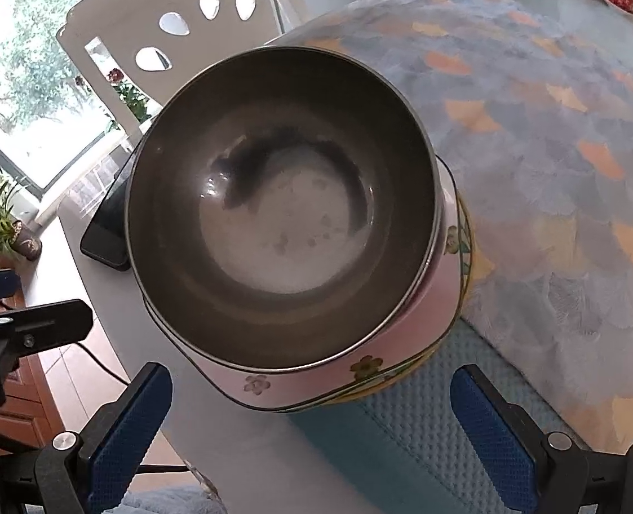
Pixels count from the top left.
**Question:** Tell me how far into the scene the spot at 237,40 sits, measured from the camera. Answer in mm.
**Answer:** 455 millimeters

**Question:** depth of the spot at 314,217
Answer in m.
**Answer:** 0.152 meters

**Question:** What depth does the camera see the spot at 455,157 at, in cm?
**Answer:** 25.9 centimeters

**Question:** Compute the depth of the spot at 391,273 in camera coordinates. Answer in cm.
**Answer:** 12.7 centimeters

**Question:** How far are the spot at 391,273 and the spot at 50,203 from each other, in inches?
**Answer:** 75.4 inches

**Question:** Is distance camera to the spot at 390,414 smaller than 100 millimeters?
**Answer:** No

